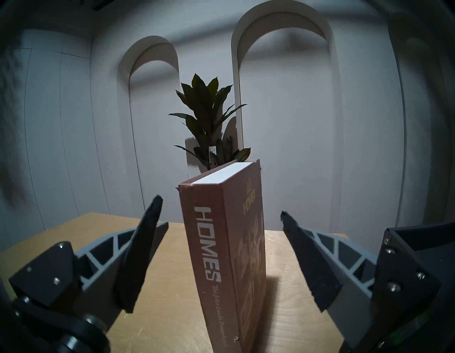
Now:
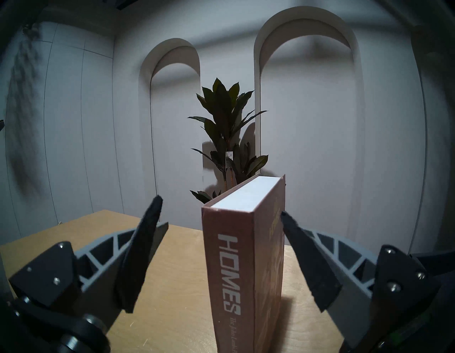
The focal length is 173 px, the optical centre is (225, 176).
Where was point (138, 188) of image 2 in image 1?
[122, 190]
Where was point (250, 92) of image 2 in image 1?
[229, 87]
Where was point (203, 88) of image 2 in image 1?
[182, 84]
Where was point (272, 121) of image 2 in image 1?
[252, 115]
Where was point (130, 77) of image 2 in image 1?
[108, 77]
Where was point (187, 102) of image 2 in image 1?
[166, 99]
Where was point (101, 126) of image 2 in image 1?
[81, 129]
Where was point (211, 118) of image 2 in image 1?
[192, 114]
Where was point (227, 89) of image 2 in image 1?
[207, 84]
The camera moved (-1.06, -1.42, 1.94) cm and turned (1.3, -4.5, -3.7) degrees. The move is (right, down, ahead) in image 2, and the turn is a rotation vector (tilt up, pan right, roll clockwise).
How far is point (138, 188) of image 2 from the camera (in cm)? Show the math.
In image 1: (122, 190)
Lens distortion: small
Corrected for the turn = (122, 190) rotated by (-1.3, 4.5, 3.7) degrees = (139, 187)
Shift in x = 139 - 138 = 1 px, too small to triangulate
Estimated depth: about 197.9 cm
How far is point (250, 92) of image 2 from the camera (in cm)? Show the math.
In image 1: (229, 87)
Lens distortion: small
Corrected for the turn = (229, 87) rotated by (-1.3, 4.5, 3.7) degrees = (248, 92)
Shift in x = 248 - 250 = -2 px, too small to triangulate
Estimated depth: about 113.5 cm
